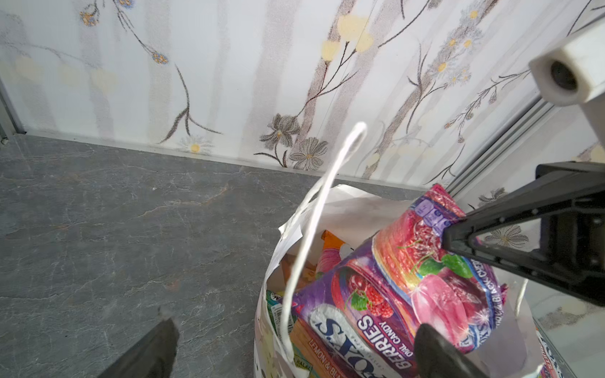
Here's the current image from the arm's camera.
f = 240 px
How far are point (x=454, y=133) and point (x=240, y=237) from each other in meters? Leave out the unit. 0.689
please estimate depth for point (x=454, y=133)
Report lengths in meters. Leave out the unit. 0.747
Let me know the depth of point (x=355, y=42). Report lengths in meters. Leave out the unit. 0.498
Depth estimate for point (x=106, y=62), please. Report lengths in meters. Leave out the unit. 0.411
